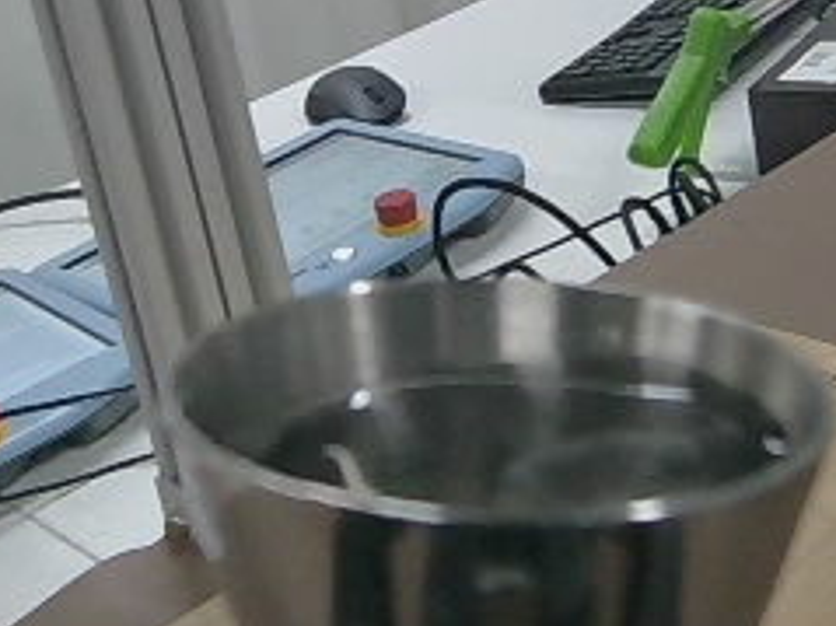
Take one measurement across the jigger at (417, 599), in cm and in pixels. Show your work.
Real size ≈ 3.5 cm
Edges: (225, 599), (771, 599)
Size in pixels = 771 - 225 = 546 px
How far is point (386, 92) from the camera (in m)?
1.363
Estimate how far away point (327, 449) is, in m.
0.127
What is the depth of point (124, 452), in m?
0.908
